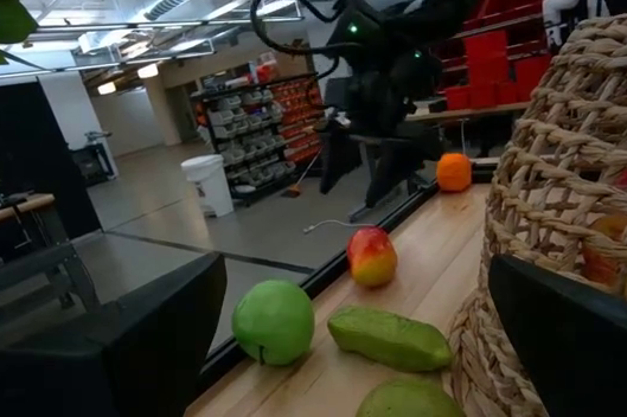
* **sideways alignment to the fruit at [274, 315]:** Left 6.5 centimeters
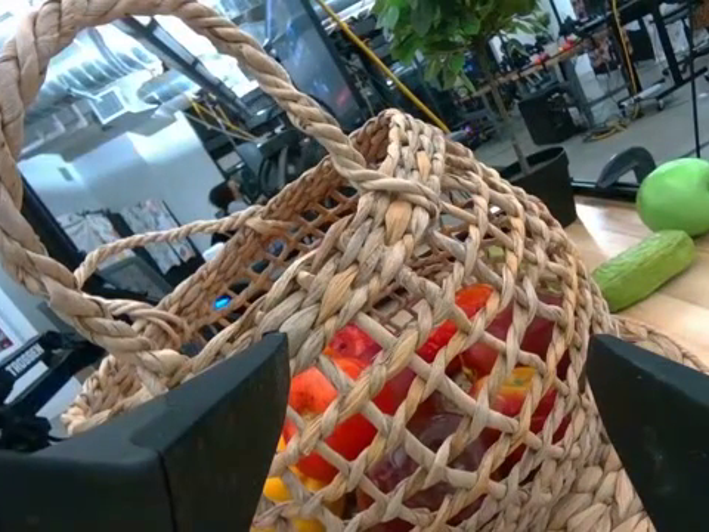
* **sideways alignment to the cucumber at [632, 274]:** Right 20.2 centimeters
